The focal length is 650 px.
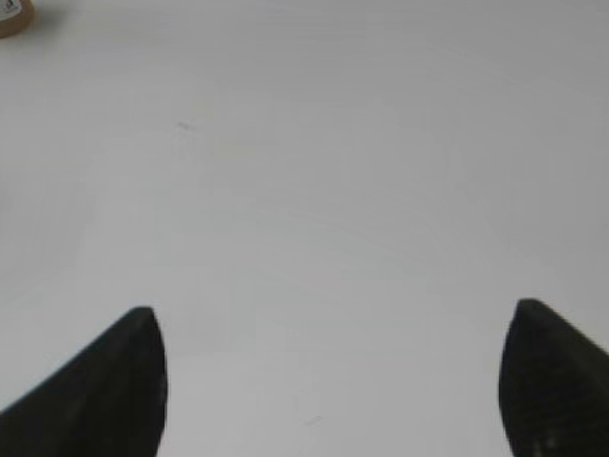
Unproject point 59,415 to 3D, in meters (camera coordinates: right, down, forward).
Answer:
(-0.030, 0.023, 0.083)

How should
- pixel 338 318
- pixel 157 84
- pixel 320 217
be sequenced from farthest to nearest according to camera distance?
pixel 157 84 → pixel 320 217 → pixel 338 318

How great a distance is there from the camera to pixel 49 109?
0.458 m

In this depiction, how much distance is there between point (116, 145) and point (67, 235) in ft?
0.245

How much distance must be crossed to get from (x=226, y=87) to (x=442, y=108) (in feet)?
0.502

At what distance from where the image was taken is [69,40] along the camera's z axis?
1.650 ft

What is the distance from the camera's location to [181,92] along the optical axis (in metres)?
0.465

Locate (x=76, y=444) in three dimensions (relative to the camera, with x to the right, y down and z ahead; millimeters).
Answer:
(-27, 26, 81)

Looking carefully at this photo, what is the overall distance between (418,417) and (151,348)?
23.1 centimetres

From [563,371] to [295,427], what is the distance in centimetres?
23.6

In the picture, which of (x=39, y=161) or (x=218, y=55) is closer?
(x=39, y=161)

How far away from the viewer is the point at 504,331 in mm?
340

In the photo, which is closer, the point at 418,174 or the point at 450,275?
the point at 450,275

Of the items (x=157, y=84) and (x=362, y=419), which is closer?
(x=362, y=419)

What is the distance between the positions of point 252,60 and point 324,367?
250mm

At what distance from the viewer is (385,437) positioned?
1.016ft

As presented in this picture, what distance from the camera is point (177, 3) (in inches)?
20.75

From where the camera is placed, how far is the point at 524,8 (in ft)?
1.659

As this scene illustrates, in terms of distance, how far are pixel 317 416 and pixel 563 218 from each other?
0.188m

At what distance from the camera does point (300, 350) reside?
339 mm

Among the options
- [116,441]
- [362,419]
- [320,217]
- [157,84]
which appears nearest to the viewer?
[116,441]

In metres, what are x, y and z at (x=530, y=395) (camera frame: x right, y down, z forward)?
(0.038, 0.028, 0.107)

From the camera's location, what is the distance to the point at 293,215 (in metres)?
0.393
